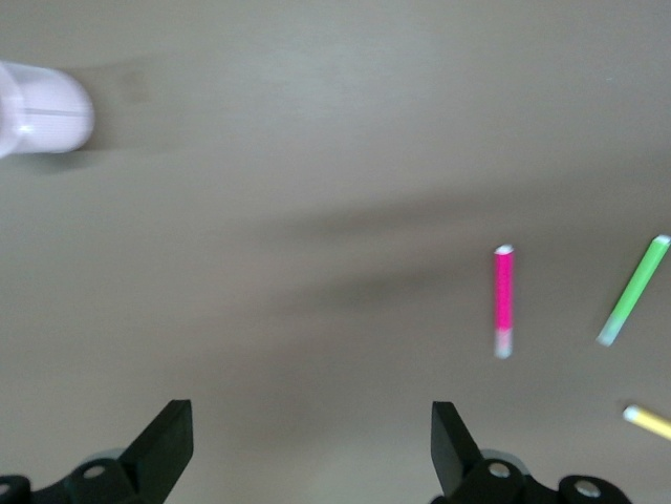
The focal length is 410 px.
<question>What's the distance from my viewpoint to point column 492, row 29? Roughly is fine. Tell me briefly.</question>
<answer>37 cm, roughly.</answer>
<question>Depth check: which is nearer the camera, point column 536, row 41 or point column 210, row 295? Tell me briefly.</question>
<answer>Looks like point column 536, row 41.</answer>
<question>Estimate the distance that separates point column 326, row 70 and point column 210, row 295. Roughly is fine. Tell me briefly.</question>
<answer>~27 cm</answer>
